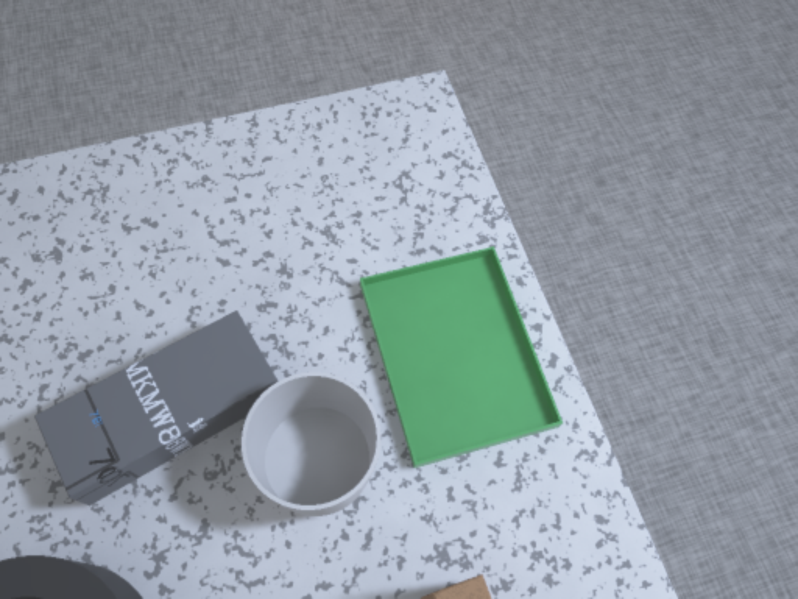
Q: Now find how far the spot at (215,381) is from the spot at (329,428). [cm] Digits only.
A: 7
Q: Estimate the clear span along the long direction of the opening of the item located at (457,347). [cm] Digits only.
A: 13
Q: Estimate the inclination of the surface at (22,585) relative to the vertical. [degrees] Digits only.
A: 90
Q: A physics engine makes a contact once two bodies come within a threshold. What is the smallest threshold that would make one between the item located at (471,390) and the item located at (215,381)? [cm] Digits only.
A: 7
